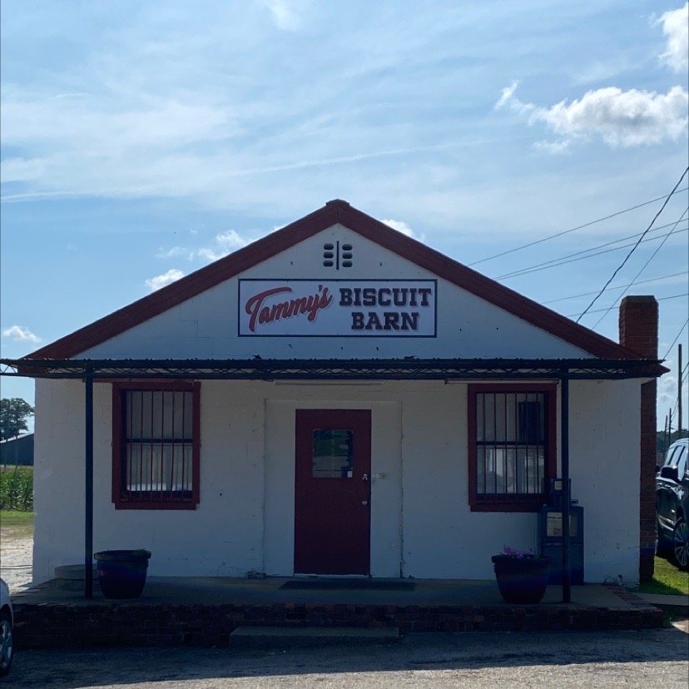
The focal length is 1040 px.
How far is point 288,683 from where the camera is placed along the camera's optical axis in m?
8.87

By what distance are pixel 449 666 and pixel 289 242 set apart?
6.07 m

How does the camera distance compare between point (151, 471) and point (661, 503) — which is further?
point (661, 503)

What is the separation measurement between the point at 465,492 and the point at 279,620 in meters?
3.38

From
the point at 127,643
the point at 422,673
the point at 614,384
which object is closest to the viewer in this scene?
the point at 422,673

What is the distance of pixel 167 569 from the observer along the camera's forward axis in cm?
1349

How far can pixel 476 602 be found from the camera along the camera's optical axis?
1154cm

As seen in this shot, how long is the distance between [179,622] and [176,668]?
1366 mm

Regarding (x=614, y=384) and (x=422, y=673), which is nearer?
(x=422, y=673)

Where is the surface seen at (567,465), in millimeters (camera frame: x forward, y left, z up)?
(11961, -2567, -1391)

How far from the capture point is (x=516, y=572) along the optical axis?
37.4ft

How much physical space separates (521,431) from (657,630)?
3359 millimetres

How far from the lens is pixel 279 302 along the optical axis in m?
13.5

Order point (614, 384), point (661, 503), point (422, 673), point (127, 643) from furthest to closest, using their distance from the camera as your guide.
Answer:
point (661, 503)
point (614, 384)
point (127, 643)
point (422, 673)

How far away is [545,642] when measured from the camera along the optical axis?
34.3 ft

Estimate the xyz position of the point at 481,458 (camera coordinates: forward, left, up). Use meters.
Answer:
(13.59, -1.79, -1.49)

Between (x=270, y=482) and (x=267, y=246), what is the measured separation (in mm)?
3066

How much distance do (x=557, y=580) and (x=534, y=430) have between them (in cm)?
193

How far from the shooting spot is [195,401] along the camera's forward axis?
44.7 ft

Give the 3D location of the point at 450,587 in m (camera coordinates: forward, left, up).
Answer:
(12.64, -1.29, -2.96)

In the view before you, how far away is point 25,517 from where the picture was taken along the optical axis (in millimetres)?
26609

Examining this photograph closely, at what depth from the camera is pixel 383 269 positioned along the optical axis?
13.5 meters
